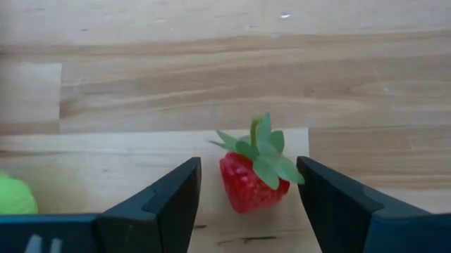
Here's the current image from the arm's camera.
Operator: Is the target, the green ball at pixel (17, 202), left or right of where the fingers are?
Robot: left
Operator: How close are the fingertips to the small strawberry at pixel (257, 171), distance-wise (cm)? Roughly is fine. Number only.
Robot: 2
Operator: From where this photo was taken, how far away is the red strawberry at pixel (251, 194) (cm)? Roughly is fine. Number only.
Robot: 9
